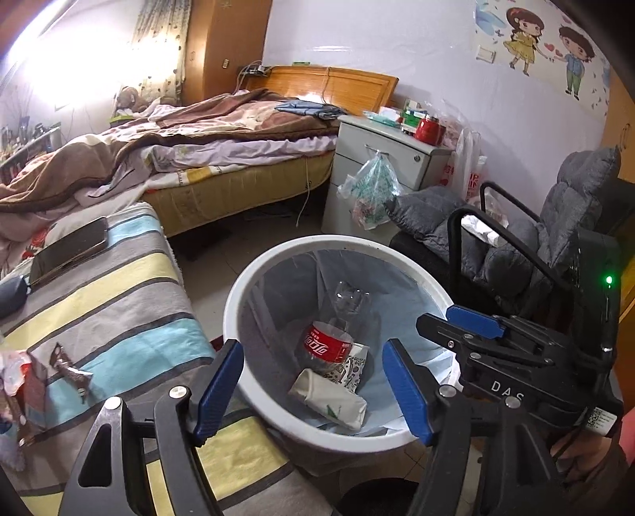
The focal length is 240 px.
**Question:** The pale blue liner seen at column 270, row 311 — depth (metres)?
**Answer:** The camera is 0.287 m from the pale blue liner seen at column 270, row 311.

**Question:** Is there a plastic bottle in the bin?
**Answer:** Yes, a clear one.

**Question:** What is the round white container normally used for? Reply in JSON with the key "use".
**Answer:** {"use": "holding trash"}

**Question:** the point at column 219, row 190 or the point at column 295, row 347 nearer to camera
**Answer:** The point at column 295, row 347 is closer to the camera.

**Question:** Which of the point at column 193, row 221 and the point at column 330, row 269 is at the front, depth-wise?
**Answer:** The point at column 330, row 269 is in front.

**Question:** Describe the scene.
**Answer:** A black gripper with blue pads is held over a white bin with a plastic liner, which contains a clear bottle and some wrappers. To the left is a striped cloth with a phone and some litter on it. Behind are a bed with rumpled blankets, a pale drawer cabinet and a dark padded chair.

